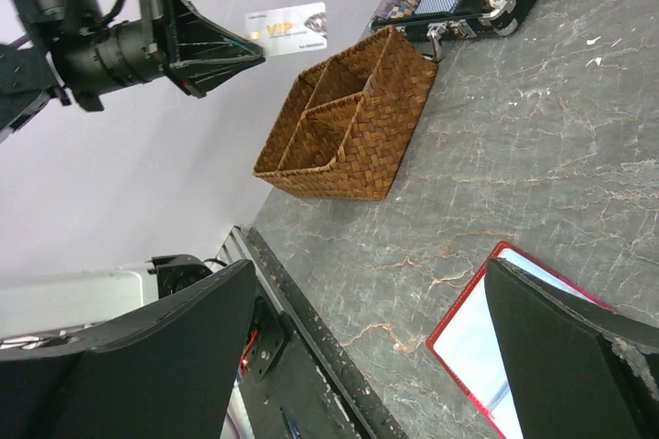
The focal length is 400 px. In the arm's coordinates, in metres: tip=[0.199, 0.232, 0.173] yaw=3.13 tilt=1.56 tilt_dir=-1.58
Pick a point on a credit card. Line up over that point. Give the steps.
Credit card: at (287, 29)
Where the gripper would land: (562, 366)
Gap right in the image ≈ -0.103 m
Gap up in the image ≈ 0.319 m
Image right, in the arm's axes = (cos(yaw), sin(yaw)) = (cos(3.13), sin(3.13)) = (-1.000, 0.012)
Image up, in the arm's axes = (-sin(yaw), cos(yaw)) = (-0.012, -1.000)
Move = gap right × image right + gap up × image up = -0.103 × (-1.000, 0.012) + 0.319 × (-0.012, -1.000) = (0.099, -0.320) m
Goal = tip + move = (0.199, 0.232) + (0.099, -0.320) = (0.298, -0.088) m
Distance to move = √(0.099² + (-0.320)²) = 0.335 m
Lined up already (within 0.02 m)? 0.335 ≥ 0.02, so no
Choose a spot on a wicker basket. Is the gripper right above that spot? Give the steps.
Wicker basket: at (351, 128)
Where the gripper would land: (562, 366)
Gap right in the image ≈ -0.111 m
Gap up in the image ≈ 0.255 m
Image right, in the arm's axes = (cos(yaw), sin(yaw)) = (cos(3.13), sin(3.13)) = (-1.000, 0.012)
Image up, in the arm's axes = (-sin(yaw), cos(yaw)) = (-0.012, -1.000)
Move = gap right × image right + gap up × image up = -0.111 × (-1.000, 0.012) + 0.255 × (-0.012, -1.000) = (0.108, -0.256) m
Goal = tip + move = (0.199, 0.232) + (0.108, -0.256) = (0.307, -0.024) m
Distance to move = √(0.108² + (-0.256)²) = 0.278 m
Lined up (within 0.02 m)? 0.278 ≥ 0.02, so no
